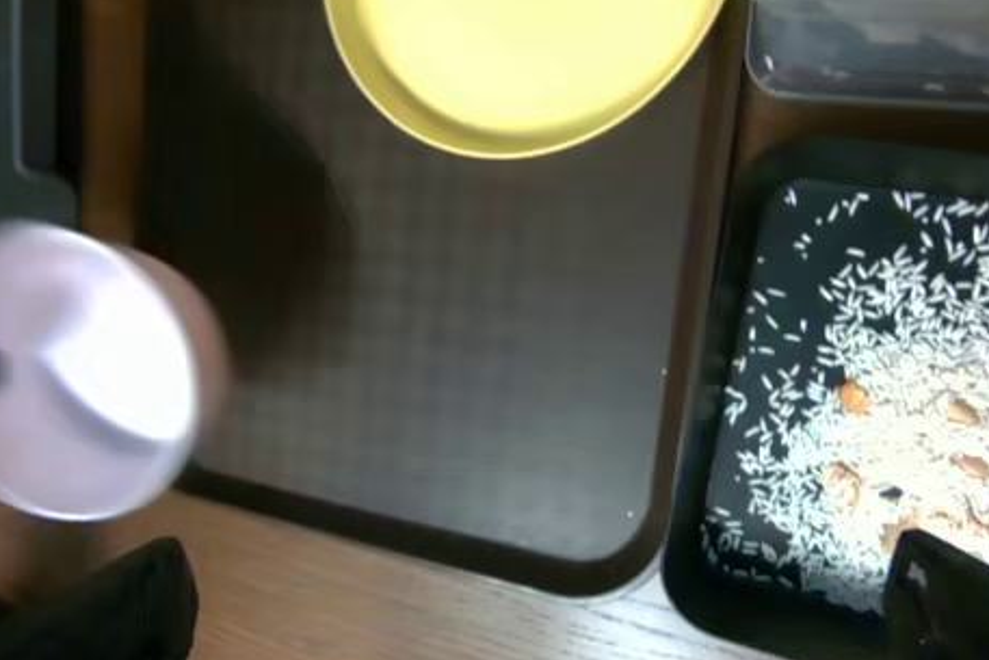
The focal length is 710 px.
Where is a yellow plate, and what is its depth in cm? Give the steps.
Pixel: (511, 48)
Endpoints: (343, 55), (689, 55)
Span in pixels = 689 - 343 = 346 px
Actual span ~ 15.3 cm
Depth = focal length * actual span / span in pixels = 710 * 15.3 / 346 = 31.4 cm
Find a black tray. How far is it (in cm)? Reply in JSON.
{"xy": [457, 297], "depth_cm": 32.7}
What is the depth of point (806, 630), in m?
0.279
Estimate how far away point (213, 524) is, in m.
0.388
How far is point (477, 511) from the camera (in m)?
0.331
